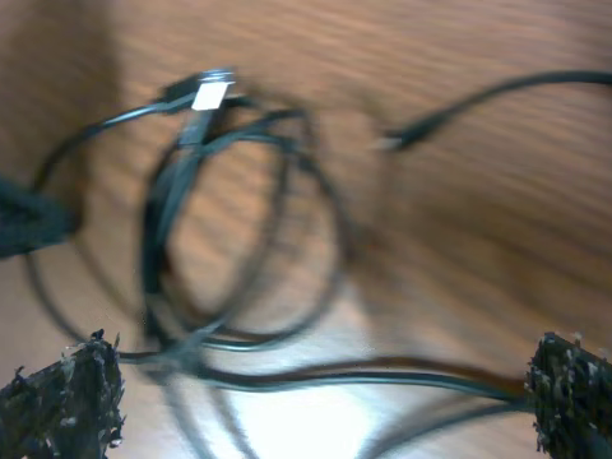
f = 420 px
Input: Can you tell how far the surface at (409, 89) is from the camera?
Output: About 18.3cm
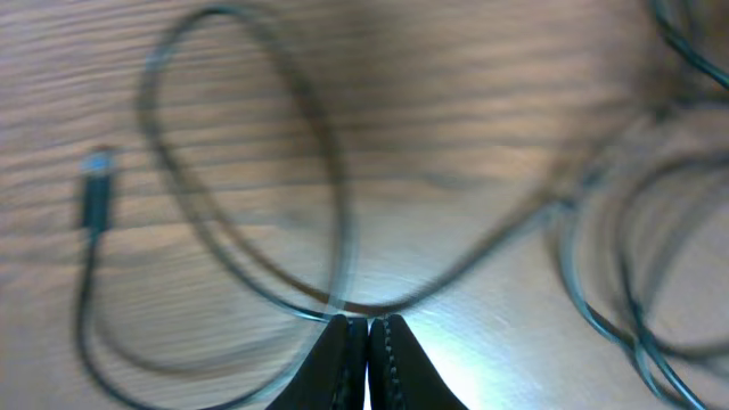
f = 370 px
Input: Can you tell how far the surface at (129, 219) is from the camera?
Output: About 18.9cm
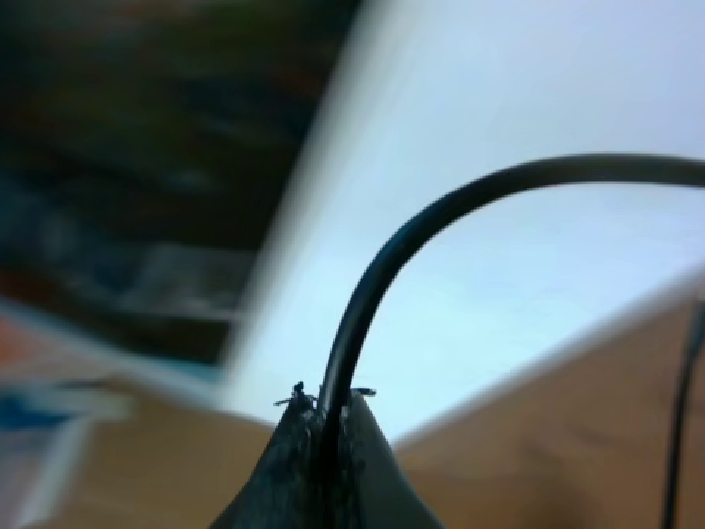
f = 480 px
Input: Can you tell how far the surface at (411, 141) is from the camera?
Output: About 40.8cm
